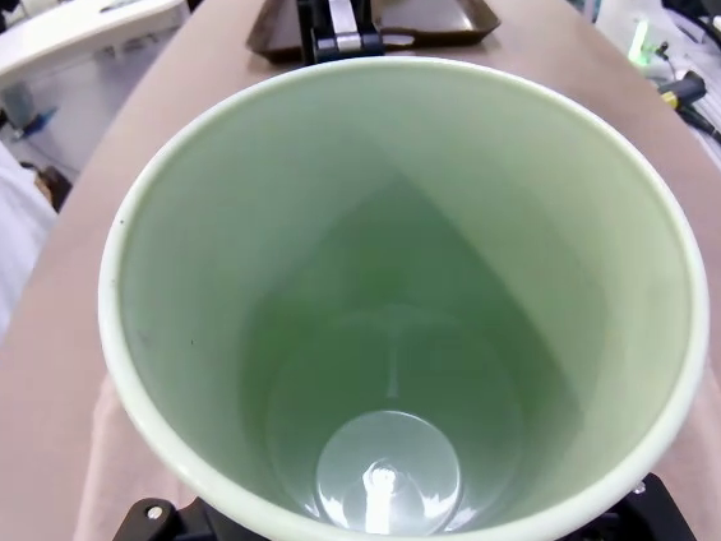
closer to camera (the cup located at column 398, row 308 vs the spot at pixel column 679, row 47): the cup located at column 398, row 308
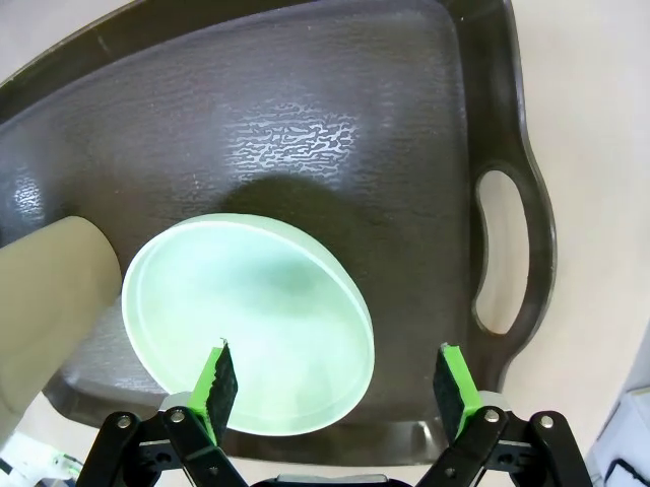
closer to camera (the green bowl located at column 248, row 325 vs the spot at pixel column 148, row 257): the spot at pixel column 148, row 257
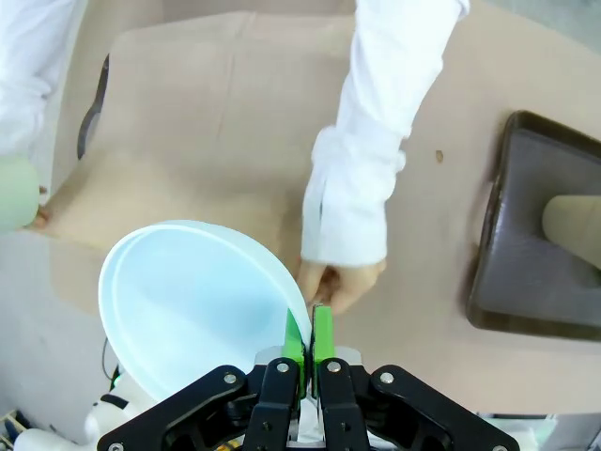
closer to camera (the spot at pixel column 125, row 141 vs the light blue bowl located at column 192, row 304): the light blue bowl located at column 192, row 304
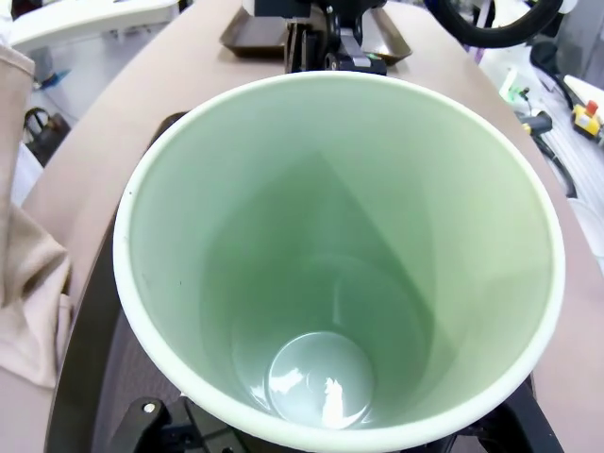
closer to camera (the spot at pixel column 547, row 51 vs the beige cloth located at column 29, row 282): the beige cloth located at column 29, row 282
